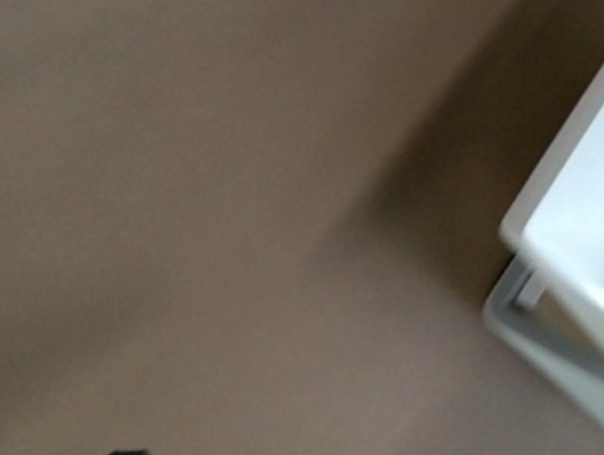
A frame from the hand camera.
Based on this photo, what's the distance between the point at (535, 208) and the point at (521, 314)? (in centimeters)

approx 14.0 cm

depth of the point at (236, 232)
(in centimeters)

32.0 cm, roughly.

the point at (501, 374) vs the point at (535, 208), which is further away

The point at (501, 374) is farther.

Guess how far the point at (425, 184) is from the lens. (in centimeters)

It's about 37.1 cm away.

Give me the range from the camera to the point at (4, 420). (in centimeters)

Approximately 29.4 cm.

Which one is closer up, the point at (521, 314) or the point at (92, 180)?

The point at (92, 180), by the look of it.

